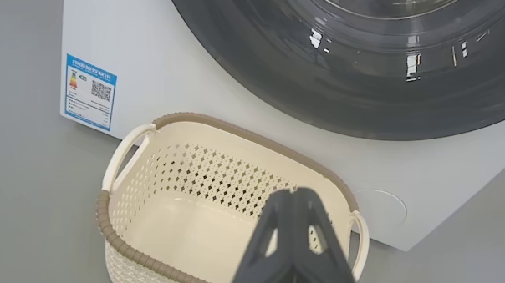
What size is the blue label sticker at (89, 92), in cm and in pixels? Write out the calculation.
Actual size ≈ 6.5 cm
Opposite edges: (65, 90), (114, 95)
Apparent size = √((114 − 65)² + (95 − 90)²) = 49 px
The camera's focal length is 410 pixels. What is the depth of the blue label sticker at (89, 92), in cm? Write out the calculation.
Distance from the camera = focal length × actual size / apparent size = 410 × 6.5 / 49 = 54.4 cm
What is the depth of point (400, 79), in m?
0.427
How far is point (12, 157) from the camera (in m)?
0.499
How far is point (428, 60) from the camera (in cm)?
42.8
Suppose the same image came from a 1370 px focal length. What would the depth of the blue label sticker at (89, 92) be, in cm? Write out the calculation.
Distance from the camera = focal length × actual size / apparent size = 1370 × 6.5 / 49 = 181.7 cm
